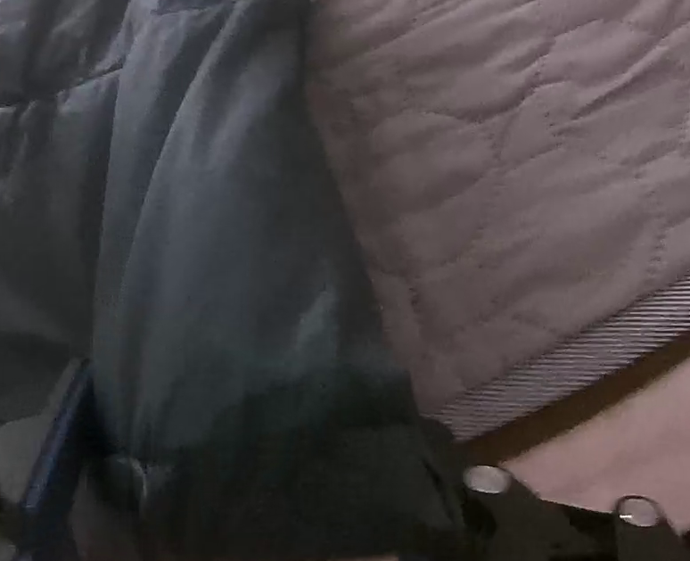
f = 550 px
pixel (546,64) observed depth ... 15.4 cm
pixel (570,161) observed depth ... 14.9 cm
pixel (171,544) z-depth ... 10.0 cm
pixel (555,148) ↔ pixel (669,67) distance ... 4.5 cm
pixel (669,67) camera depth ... 13.2 cm
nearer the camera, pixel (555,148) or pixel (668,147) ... pixel (668,147)
